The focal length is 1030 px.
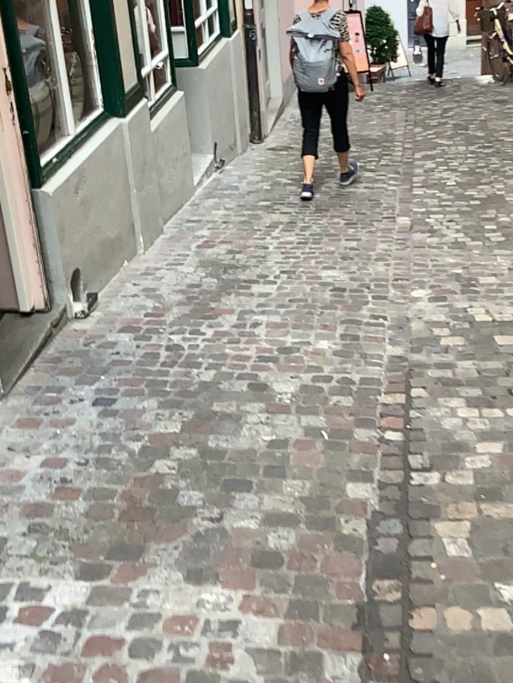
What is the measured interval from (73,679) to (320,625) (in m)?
0.58

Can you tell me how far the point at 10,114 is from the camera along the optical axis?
13.9 ft

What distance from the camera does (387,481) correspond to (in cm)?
311

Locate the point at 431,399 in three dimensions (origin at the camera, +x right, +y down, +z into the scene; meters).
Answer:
(0.62, 0.21, 3.68)

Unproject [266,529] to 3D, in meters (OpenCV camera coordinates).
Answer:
(0.03, 0.52, 2.87)

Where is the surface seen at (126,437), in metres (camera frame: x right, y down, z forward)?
(-0.43, 0.32, 3.41)

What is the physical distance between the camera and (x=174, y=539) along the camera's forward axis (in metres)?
2.82

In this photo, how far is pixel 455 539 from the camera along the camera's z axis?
110 inches

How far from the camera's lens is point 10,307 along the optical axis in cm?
446

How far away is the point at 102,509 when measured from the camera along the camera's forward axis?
117 inches

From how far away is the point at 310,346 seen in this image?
4.19 metres

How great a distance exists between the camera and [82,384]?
3848 millimetres

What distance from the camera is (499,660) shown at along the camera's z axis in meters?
2.31
